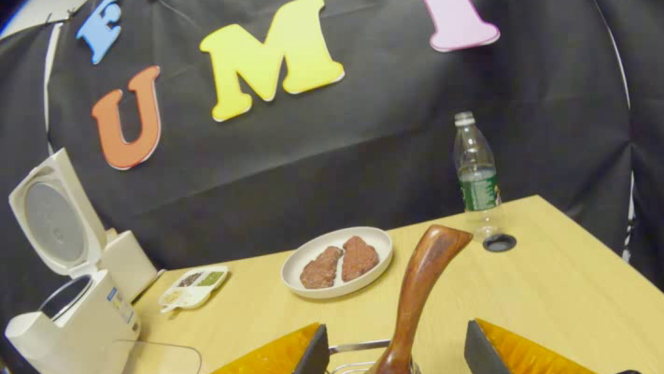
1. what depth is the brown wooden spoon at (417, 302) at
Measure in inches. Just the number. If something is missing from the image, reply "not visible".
6.2
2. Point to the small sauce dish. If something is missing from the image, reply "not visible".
(191, 289)
